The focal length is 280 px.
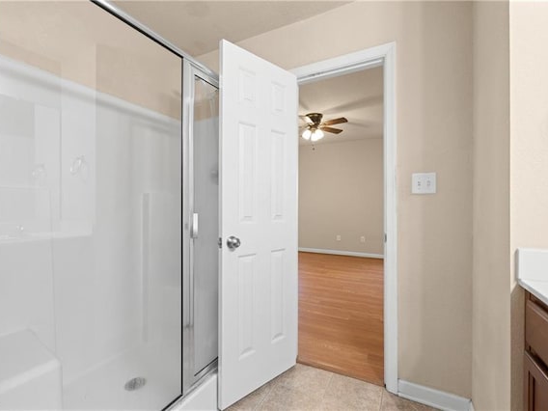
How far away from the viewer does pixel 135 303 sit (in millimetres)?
1440

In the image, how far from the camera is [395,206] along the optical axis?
1691 millimetres

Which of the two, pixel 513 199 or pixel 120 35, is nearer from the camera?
pixel 513 199

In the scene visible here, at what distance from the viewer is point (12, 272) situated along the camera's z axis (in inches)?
37.2

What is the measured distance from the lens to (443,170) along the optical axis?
5.20 feet

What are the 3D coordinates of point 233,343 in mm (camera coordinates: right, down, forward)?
(-228, 782, 1557)

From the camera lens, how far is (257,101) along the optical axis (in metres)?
1.69

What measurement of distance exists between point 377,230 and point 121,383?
5.37m

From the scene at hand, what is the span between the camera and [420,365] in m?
1.63

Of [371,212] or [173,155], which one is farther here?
[371,212]

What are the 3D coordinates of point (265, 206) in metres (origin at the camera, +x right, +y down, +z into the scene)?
(-0.05, 0.01, 1.74)

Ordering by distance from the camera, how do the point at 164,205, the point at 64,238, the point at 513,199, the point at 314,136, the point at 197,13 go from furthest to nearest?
the point at 314,136, the point at 197,13, the point at 164,205, the point at 64,238, the point at 513,199

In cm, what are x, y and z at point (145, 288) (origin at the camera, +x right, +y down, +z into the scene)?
(-68, 44, 145)

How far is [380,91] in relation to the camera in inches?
132

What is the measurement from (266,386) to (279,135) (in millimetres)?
1612

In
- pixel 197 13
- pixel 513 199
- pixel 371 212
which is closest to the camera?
pixel 513 199

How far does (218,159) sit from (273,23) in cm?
115

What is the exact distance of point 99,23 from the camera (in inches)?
48.9

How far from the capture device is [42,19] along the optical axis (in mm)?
1160

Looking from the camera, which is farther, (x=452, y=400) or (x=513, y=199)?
(x=452, y=400)

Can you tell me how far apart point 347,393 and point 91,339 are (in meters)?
1.46

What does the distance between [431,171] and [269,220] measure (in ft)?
3.28

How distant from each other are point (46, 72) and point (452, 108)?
197 centimetres
